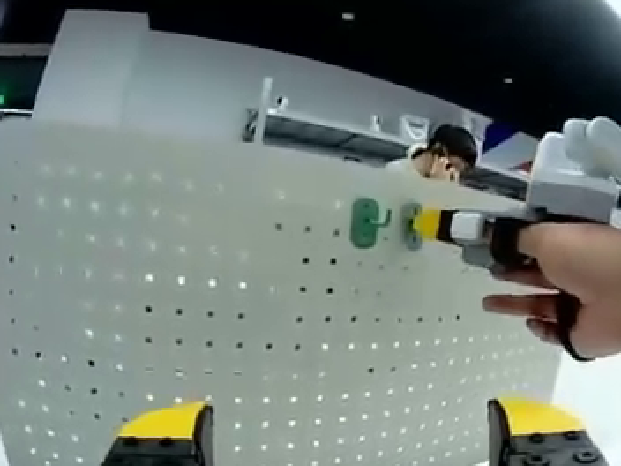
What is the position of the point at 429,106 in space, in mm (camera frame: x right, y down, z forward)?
(1135, -1227, 3341)

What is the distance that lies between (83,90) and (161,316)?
2.672m

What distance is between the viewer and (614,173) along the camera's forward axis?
7.21 inches

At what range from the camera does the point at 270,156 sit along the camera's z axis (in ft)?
1.001

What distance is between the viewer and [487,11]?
6.820 feet

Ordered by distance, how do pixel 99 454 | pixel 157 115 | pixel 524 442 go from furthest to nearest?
pixel 157 115 > pixel 99 454 > pixel 524 442

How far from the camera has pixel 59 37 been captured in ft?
6.830

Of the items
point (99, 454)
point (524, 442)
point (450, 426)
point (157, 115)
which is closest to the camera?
point (524, 442)

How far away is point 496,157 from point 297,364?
4.066 metres

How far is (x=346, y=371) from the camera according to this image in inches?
13.12

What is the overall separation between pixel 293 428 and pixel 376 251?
0.185m

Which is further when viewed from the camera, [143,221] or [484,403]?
[484,403]

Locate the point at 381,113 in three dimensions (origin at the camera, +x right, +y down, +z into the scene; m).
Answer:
(0.623, -1.063, 3.168)

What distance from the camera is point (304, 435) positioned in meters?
0.321

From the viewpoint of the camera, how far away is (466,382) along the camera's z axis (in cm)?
38.5

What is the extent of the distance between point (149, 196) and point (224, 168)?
2.58 inches

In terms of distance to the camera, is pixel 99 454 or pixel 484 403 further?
pixel 484 403

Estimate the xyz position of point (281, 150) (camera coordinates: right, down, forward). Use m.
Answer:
(-0.025, -0.068, 0.308)

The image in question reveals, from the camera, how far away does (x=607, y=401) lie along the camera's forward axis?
1.830ft

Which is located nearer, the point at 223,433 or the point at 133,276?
the point at 133,276

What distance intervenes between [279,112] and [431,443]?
218.9 centimetres

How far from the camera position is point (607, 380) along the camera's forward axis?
677 millimetres

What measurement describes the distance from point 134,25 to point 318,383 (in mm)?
2961
